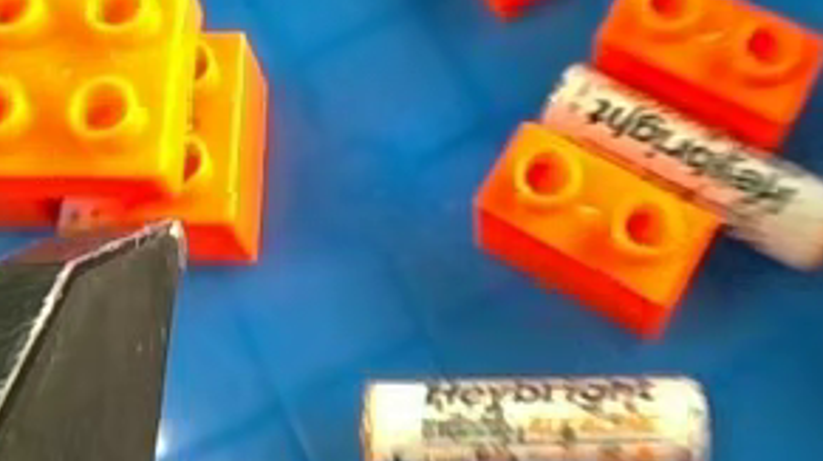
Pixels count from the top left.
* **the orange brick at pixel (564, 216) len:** 3.2 cm.
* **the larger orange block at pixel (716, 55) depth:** 16.8 cm.
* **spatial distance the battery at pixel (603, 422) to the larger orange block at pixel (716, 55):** 5.8 cm.
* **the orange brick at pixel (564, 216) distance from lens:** 16.0 cm.
